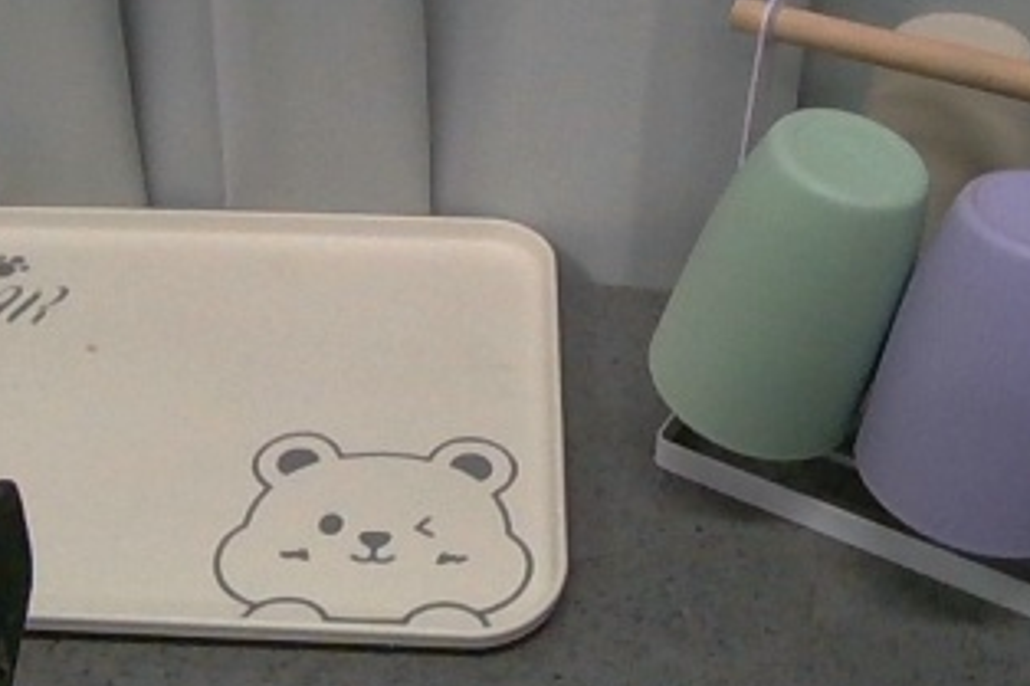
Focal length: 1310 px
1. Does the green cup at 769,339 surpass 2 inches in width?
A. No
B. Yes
B.
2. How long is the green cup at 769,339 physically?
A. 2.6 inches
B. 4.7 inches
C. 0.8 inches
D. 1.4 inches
B.
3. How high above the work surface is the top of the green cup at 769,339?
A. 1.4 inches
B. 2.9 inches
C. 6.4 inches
C.
